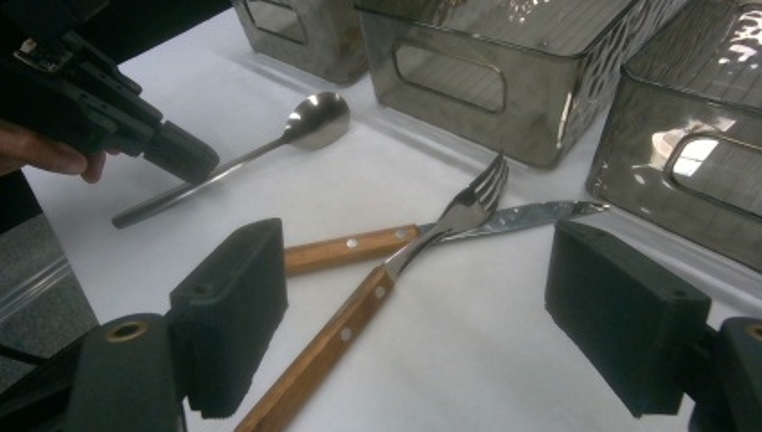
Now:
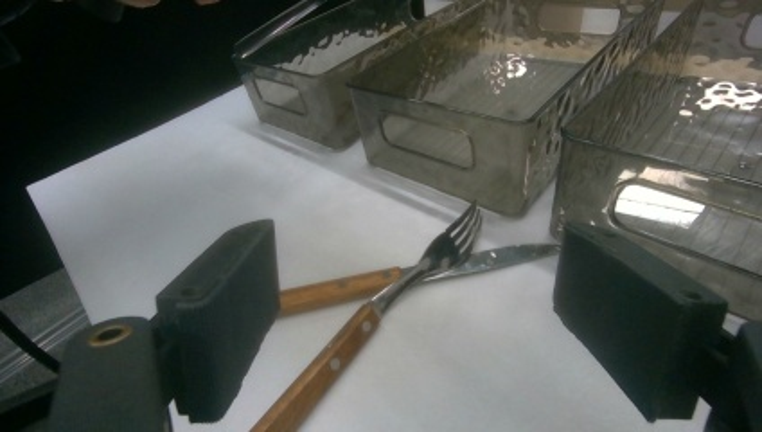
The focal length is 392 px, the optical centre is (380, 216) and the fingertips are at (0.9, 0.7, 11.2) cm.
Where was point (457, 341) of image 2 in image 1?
[479, 309]
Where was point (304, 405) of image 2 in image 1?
[313, 380]
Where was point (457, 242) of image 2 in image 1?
[481, 198]
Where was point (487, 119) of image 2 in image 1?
[526, 53]
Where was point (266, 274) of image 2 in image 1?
[275, 272]
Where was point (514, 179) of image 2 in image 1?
[550, 125]
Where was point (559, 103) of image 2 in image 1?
[613, 35]
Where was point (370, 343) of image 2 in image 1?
[384, 310]
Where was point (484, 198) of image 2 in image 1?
[511, 147]
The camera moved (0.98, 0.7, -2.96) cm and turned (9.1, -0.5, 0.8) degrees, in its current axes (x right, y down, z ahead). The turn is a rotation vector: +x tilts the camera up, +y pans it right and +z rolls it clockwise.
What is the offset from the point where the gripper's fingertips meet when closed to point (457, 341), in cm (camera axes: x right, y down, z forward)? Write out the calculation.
In image 1: (479, 309)
Lens distortion: small
With the camera's turn undone = (479, 309) rotated by (-9.1, 0.5, -0.8) degrees = (490, 377)
Parallax in y = 377 - 341 = 36 px
Pixels from centre = 377 - 216 = 161 px
Depth = (focal length · move down - pixels from centre · move ahead) / parallax = (392 · 0.7 - 161 · (-2.96)) / 36 = (274.4 - (-476.56)) / 36 = 750.96 / 36 = 20.9 cm
Right of the camera = (x - centre x) · depth / focal length = (457 - 380) · 20.9 / 392 = 4.1 cm
Down from the camera = (y - centre y) · depth / focal length = (341 - 216) · 20.9 / 392 = 6.7 cm
Offset = (right, down, depth) - fingertips = (4.1, 6.7, 20.9) - (0.9, 0.7, 11.2) = (3.2, 6.0, 9.7) cm
Between the fingers? no
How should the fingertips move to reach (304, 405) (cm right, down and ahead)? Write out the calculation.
In image 1: (313, 380)
Lens distortion: small
With the camera's turn undone = (313, 380) rotated by (-9.1, 0.5, -0.8) degrees = (314, 460)
Parallax in y = 460 - 405 = 55 px
Pixels from centre = 460 - 216 = 244 px
Depth = (focal length · move down - pixels from centre · move ahead) / parallax = (392 · 0.7 - 244 · (-2.96)) / 55 = (274.4 - (-722.24)) / 55 = 996.64 / 55 = 18.1 cm
Right of the camera = (x - centre x) · depth / focal length = (304 - 380) · 18.1 / 392 = -3.5 cm
Down from the camera = (y - centre y) · depth / focal length = (405 - 216) · 18.1 / 392 = 8.7 cm
Offset = (right, down, depth) - fingertips = (-3.5, 8.7, 18.1) - (0.9, 0.7, 11.2) = (-4.4, 8.0, 6.9) cm
Between the fingers? no
